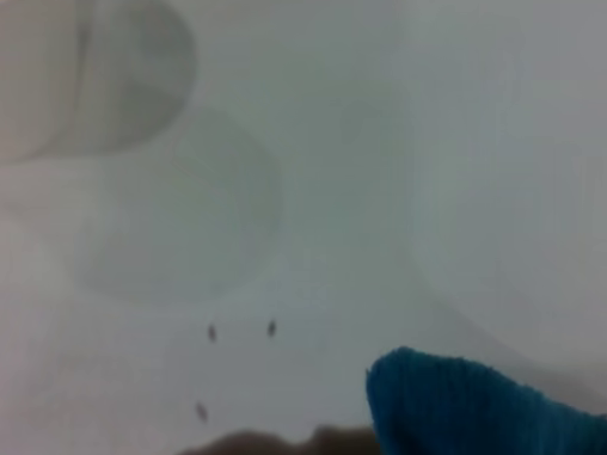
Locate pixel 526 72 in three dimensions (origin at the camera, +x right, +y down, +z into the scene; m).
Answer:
(0.083, -0.058, 0.268)

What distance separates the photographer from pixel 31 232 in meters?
0.220

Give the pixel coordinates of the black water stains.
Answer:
[202,412]

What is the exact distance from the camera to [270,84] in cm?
25.0

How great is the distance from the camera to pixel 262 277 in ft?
0.738

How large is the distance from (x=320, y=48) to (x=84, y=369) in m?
0.135

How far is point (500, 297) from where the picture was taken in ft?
0.770

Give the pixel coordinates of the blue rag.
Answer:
(484, 428)

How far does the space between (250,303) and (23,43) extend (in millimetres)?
96

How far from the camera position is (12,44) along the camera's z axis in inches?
6.89

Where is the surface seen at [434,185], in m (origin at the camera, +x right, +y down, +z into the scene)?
(0.045, -0.014, 0.246)

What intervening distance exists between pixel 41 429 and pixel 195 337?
4.8 cm

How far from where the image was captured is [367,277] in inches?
9.06

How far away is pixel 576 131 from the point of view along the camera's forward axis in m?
0.262

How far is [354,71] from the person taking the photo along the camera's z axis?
257 mm
